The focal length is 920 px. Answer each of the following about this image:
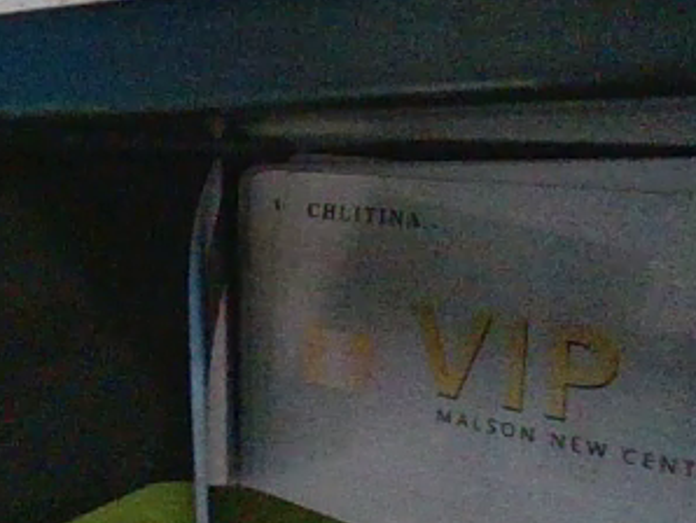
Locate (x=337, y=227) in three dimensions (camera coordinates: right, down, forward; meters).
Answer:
(-0.002, -0.005, 0.137)

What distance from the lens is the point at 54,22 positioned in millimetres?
76

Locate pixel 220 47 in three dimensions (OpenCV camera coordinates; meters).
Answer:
(-0.010, -0.016, 0.068)

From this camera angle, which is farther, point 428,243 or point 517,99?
point 428,243

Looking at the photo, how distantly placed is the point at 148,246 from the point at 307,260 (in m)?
0.02

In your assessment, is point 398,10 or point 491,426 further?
point 491,426

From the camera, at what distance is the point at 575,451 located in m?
0.12

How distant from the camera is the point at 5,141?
0.10m

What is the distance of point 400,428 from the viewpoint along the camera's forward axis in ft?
0.44

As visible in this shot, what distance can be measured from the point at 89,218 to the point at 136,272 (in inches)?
0.48

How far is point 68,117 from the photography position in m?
0.08

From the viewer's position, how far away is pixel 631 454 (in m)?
0.12

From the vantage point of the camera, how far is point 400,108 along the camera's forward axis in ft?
0.21

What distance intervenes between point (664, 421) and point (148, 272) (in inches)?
2.74

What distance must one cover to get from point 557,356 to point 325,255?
3.5cm

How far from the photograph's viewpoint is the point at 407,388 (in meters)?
0.13

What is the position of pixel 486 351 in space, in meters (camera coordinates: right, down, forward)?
(0.018, 0.012, 0.128)

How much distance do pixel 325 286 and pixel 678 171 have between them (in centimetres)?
5.0

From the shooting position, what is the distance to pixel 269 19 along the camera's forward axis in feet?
0.22
